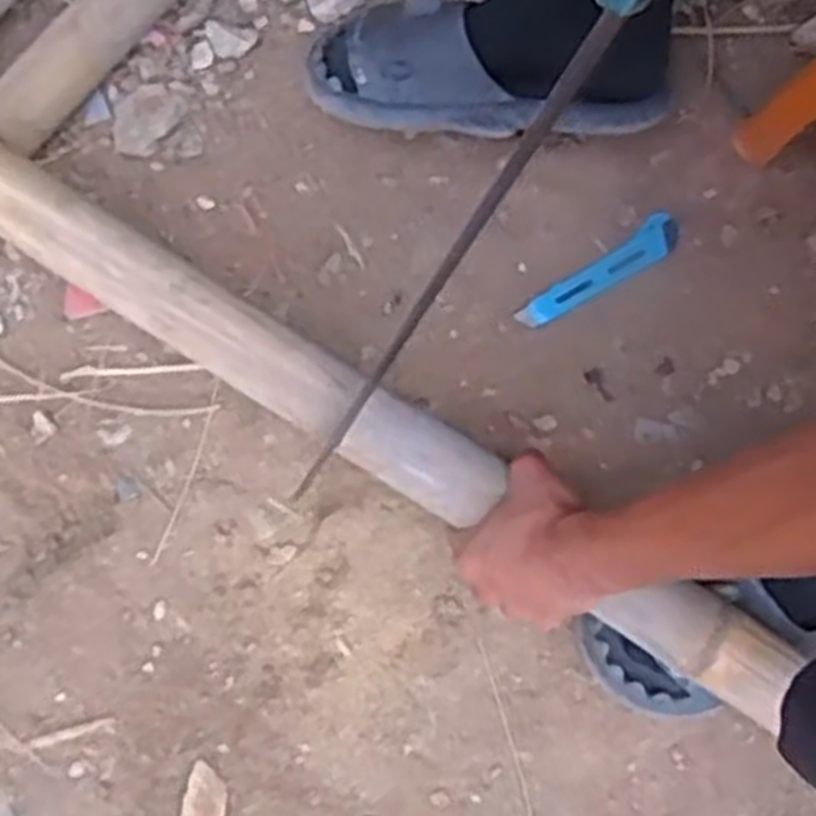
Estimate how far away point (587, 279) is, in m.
0.862
